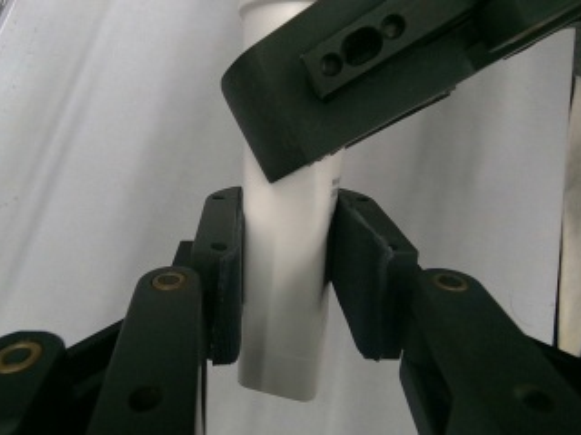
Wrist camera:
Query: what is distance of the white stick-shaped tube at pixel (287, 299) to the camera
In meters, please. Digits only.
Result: 0.095
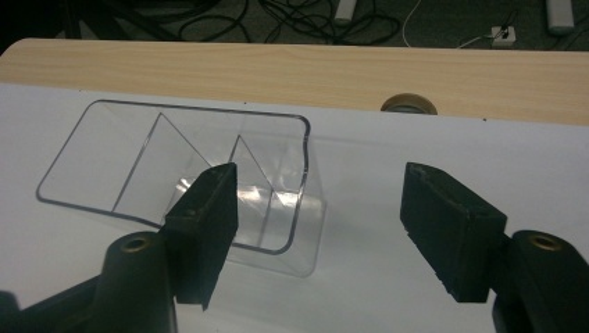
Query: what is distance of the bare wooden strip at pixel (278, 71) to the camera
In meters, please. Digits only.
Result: 0.320
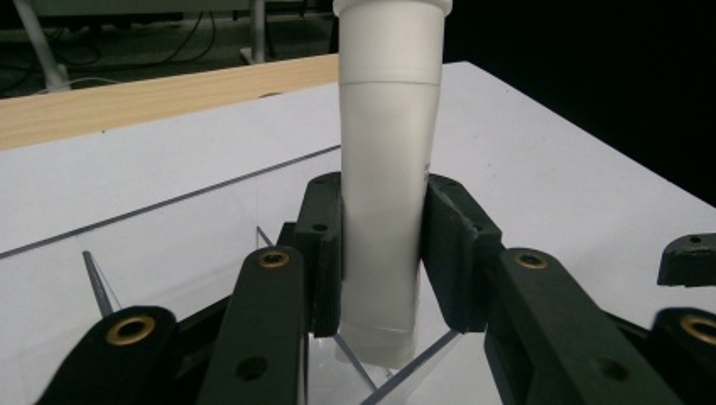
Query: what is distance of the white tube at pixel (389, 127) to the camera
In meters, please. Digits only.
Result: 0.090
